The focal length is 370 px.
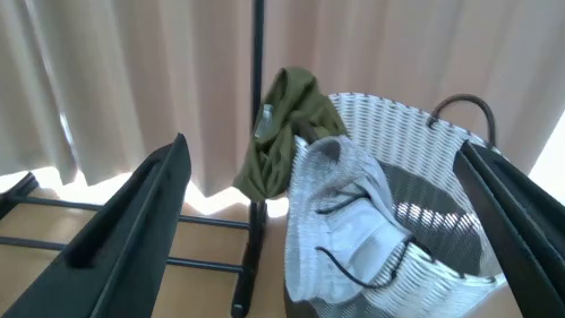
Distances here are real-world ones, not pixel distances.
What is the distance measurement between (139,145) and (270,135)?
606 millimetres

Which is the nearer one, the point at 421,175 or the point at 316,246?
the point at 316,246

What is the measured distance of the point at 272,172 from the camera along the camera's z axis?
0.605m

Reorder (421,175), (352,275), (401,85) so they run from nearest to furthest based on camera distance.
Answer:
(352,275) → (421,175) → (401,85)

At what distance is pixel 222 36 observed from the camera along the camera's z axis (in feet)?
2.945

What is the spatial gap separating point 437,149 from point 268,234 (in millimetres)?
490

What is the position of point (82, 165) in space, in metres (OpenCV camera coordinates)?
(-0.569, 0.020, 1.064)

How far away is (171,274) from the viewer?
2.871ft

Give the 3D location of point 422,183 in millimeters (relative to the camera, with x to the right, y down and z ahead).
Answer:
(289, 51, 742)

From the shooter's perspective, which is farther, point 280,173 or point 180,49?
point 180,49

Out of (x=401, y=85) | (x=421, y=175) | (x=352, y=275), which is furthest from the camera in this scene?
(x=401, y=85)

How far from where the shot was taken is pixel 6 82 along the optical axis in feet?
3.073

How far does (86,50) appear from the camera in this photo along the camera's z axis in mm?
913

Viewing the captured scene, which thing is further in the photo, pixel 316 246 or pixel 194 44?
pixel 194 44

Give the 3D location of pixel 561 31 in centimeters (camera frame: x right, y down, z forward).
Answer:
(65.7, -30.2, 83.8)

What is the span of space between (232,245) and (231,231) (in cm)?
4.8

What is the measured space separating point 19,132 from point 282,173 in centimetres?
84.2

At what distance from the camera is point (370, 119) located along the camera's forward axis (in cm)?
80.2

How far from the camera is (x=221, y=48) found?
0.913 metres

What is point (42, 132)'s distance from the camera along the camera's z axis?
1036 mm

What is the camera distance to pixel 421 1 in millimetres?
881

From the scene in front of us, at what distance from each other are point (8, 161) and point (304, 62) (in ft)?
2.886

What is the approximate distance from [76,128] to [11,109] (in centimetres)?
15.6
